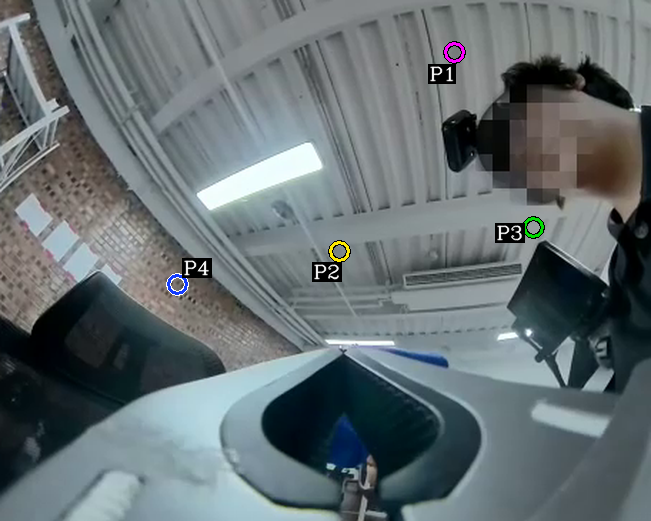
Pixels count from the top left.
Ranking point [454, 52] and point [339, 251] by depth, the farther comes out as point [339, 251].
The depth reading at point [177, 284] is 2.17 m.
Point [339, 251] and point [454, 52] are 2.24 m apart.
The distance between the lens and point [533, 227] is 1.70 m.
